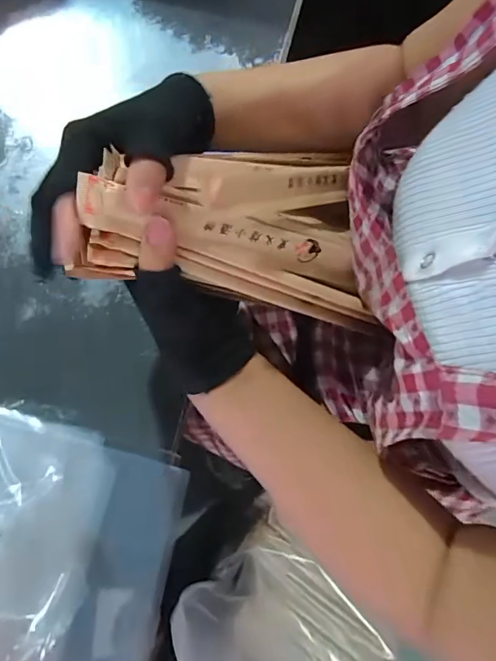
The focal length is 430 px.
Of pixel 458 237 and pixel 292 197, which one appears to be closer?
pixel 458 237

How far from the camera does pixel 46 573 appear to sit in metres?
0.38

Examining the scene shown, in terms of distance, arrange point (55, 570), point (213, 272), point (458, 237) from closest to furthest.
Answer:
point (458, 237), point (213, 272), point (55, 570)

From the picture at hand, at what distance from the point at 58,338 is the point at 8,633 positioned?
22.8cm

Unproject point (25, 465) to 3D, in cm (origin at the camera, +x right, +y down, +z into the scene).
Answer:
(-19.8, 11.0, 37.8)

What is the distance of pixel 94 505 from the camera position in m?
0.40

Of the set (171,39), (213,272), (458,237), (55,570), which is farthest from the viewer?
(171,39)

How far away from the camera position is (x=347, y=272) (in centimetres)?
34.7

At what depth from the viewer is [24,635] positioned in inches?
14.02

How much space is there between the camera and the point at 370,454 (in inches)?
13.22

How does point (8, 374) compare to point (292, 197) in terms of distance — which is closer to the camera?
point (292, 197)

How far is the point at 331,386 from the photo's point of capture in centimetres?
42.6

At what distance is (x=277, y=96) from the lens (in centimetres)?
30.8

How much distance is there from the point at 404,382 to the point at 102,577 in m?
0.31

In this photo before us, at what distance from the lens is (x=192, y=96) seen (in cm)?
27.2

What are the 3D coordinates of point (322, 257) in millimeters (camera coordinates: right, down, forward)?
(51, -61, 326)

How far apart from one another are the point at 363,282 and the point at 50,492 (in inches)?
12.03

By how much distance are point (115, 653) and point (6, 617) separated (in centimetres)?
10.2

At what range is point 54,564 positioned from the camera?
1.240 ft

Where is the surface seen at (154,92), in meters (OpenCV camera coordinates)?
(-0.066, -0.168, 0.264)

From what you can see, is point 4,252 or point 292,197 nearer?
point 292,197

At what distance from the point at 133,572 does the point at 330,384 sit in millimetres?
242

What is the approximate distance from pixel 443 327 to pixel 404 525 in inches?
5.34
